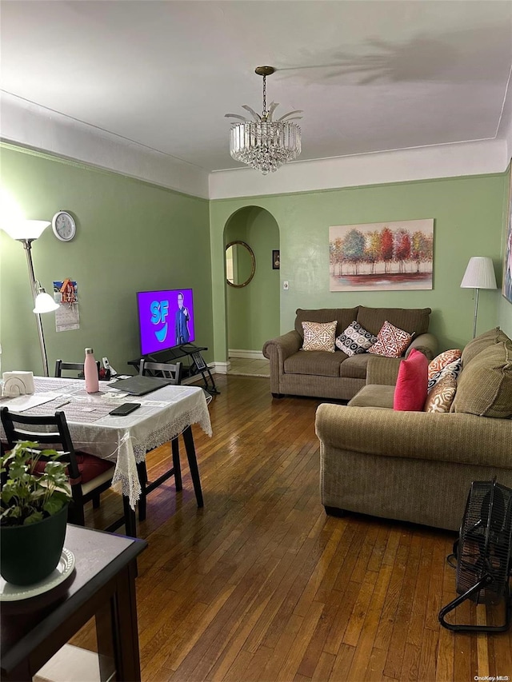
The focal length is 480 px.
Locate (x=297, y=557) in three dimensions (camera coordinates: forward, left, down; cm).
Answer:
(250, -21, 112)

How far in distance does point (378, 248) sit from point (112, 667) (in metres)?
5.29

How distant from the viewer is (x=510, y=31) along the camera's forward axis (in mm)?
2699

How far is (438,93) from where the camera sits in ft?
12.1

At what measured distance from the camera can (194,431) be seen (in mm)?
4527

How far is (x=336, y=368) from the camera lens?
204 inches

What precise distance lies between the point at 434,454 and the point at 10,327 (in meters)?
3.14

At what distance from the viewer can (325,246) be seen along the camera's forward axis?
605cm

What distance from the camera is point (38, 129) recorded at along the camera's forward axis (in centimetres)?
386

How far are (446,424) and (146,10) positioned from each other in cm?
258

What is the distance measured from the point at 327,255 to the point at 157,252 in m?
2.10

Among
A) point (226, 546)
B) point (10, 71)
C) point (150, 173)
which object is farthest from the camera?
point (150, 173)

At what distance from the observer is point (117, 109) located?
12.7 feet

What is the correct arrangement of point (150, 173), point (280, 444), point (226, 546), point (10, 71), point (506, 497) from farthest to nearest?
point (150, 173), point (280, 444), point (10, 71), point (226, 546), point (506, 497)

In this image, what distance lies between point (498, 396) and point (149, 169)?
427 centimetres

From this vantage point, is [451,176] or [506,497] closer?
[506,497]

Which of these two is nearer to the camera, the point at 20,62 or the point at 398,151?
the point at 20,62

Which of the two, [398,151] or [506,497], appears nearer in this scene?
[506,497]

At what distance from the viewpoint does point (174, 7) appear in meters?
2.39

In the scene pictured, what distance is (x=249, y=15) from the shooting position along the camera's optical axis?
2.49m

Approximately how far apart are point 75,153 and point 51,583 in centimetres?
401

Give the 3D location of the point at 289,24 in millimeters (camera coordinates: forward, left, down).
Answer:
(2592, -178, -1699)

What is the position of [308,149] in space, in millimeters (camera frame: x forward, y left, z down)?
(5352, -580, -2117)
